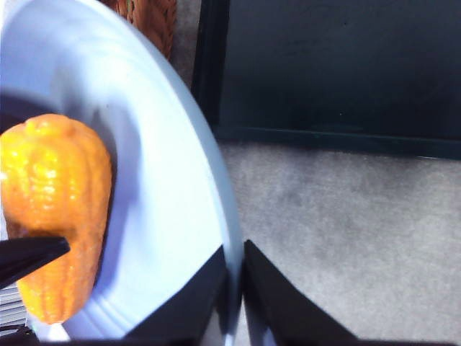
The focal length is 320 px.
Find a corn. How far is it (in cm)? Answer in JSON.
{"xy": [58, 217], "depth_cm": 14.2}
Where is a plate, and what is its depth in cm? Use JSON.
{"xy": [181, 181], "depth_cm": 13.2}
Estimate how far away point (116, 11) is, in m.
0.296
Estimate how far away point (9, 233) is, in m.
0.149
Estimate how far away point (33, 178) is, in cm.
13.5
